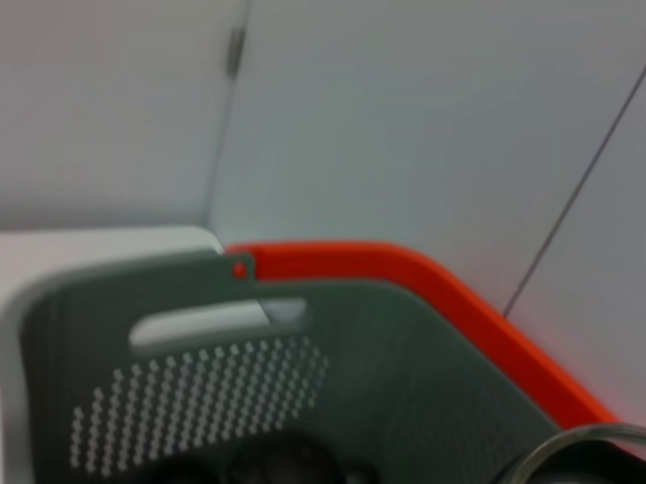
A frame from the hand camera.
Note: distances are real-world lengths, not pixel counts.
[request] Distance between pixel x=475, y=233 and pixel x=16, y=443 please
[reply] about 0.285 m
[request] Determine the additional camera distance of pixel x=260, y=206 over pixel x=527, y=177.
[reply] about 0.271 m
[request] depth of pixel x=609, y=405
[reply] about 0.327 m
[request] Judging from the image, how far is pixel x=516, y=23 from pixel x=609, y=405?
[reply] about 0.222 m
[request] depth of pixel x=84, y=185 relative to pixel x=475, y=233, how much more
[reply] about 0.239 m
